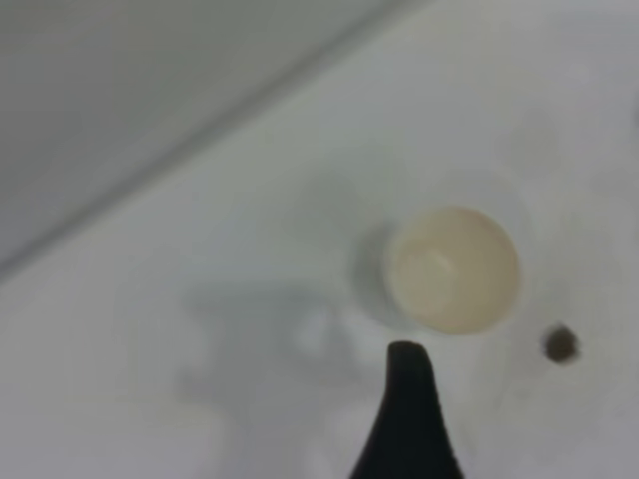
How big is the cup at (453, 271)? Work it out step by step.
Real size ≈ 11.7 cm
Edge pixels: (386, 288), (517, 255)
Apparent size = sqrt((517 - 386)^2 + (288 - 255)^2) = 135 px
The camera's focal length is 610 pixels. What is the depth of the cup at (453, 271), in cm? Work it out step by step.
Distance = focal length * real size / apparent size = 610 * 11.7 / 135 = 52.9 cm
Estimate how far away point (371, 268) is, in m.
0.531
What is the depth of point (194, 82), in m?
0.492
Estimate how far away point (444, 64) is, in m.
0.561
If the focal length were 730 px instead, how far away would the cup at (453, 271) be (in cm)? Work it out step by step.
Distance = focal length * real size / apparent size = 730 * 11.7 / 135 = 63.3 cm
